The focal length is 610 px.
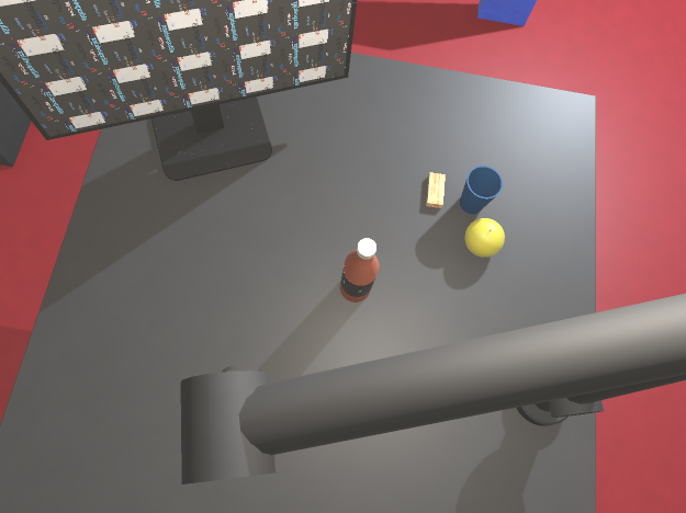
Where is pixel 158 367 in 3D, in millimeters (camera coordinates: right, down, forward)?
(-328, 198, 1108)

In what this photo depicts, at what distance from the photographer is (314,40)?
1.062m

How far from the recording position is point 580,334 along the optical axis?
1.609 ft

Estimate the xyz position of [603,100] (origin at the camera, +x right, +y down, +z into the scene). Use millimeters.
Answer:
(999, -601, 2284)

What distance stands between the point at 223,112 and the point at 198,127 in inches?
2.79

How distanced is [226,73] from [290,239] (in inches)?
13.02

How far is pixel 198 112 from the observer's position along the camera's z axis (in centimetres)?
118.3

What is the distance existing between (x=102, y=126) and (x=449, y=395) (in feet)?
2.902

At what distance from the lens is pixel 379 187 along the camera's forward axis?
4.100 feet

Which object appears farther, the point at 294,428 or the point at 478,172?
the point at 478,172

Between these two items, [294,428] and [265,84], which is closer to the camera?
[294,428]

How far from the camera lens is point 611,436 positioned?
1878 mm

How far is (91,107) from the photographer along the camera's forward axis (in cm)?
106.4

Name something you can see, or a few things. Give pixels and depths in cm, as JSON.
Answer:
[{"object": "monitor", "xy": [173, 44], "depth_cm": 97.4}, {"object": "bottle", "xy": [359, 271], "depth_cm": 101.6}, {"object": "block", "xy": [435, 190], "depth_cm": 123.7}, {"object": "cup", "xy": [481, 185], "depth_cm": 122.4}]

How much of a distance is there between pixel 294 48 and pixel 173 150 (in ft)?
1.119

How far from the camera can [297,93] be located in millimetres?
1310

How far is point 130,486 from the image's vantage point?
3.423 feet
